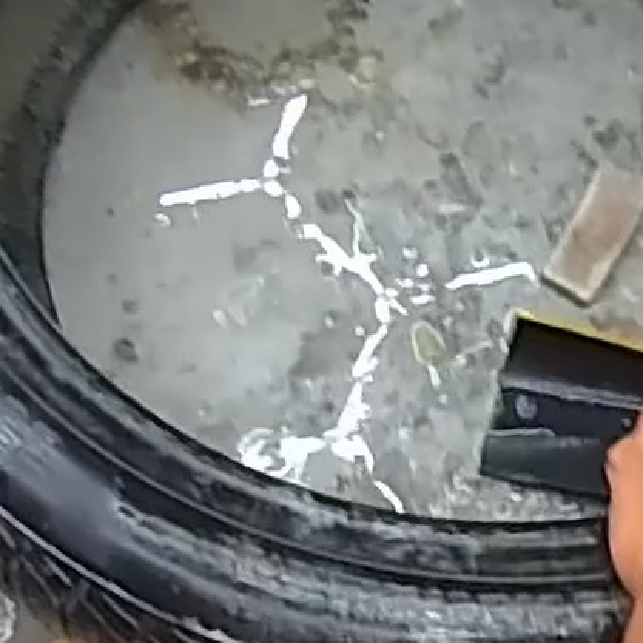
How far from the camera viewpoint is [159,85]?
814 mm

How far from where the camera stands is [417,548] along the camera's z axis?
17.81 inches

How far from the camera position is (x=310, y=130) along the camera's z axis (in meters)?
0.802

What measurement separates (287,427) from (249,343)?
0.204 ft

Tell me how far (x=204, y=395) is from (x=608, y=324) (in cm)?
26.1

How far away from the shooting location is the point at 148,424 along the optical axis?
477 mm

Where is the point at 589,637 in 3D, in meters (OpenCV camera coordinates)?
(0.100, 0.117, 0.427)

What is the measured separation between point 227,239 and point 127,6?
17.7cm

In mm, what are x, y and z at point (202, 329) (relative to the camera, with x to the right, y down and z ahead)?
(-76, 5, 750)

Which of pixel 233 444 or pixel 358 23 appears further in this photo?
pixel 358 23

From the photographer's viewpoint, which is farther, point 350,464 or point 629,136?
point 629,136

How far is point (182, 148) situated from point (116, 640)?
1.370 feet

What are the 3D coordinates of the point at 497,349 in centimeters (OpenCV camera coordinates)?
(11.1, 1.8, 73.8)

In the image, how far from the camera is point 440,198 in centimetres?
78.2

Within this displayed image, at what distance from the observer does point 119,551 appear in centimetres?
44.4

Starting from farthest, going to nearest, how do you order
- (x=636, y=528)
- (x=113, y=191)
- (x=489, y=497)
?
(x=113, y=191) > (x=489, y=497) > (x=636, y=528)

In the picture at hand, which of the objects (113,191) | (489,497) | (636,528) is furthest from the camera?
(113,191)

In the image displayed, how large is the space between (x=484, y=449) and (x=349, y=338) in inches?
4.37

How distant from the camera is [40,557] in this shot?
17.79 inches

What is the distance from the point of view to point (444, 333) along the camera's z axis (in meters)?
0.745

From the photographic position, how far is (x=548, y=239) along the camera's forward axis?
2.521 feet

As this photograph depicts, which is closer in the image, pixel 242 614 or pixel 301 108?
pixel 242 614

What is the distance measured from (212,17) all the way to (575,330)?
0.338m
